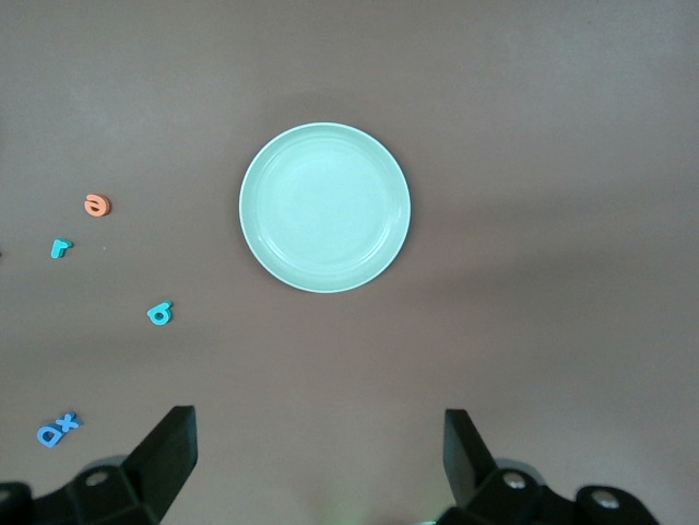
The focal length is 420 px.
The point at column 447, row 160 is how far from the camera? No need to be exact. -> ~50 centimetres
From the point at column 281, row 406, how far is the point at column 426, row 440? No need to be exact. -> ~21 centimetres
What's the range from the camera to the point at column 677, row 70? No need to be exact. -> ~48 centimetres
